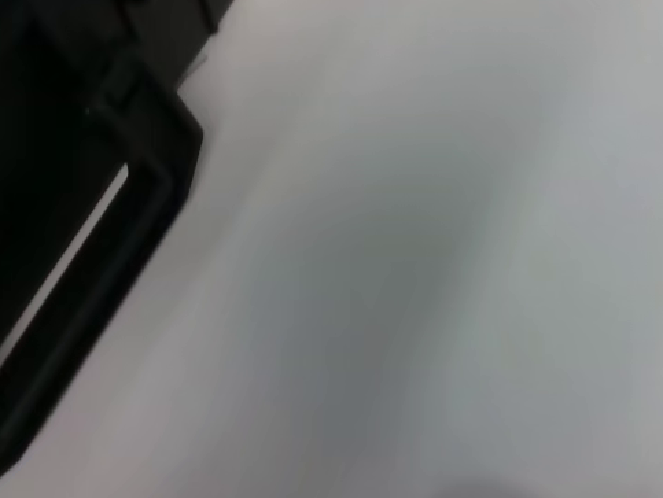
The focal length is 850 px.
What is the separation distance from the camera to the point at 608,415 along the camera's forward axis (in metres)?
0.248

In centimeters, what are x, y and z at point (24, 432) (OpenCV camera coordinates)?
(-8.2, 4.9, 23.1)

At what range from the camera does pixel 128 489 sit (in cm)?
24.5

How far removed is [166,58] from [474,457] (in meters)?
0.148

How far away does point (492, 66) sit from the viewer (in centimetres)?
27.4

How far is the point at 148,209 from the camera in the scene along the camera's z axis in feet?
0.795

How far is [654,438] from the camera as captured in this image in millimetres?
246

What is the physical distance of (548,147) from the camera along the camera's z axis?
0.268 m

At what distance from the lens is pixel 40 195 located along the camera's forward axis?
0.227 meters

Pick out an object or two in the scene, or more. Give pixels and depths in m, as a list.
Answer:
- box latch (62,301): 0.236 m

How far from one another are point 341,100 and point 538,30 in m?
0.068

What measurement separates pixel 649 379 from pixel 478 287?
0.056 m

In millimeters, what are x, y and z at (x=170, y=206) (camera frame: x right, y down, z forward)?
(-47, -12, 248)

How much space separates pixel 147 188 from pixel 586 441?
0.476 feet

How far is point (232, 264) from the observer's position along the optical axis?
0.260 metres
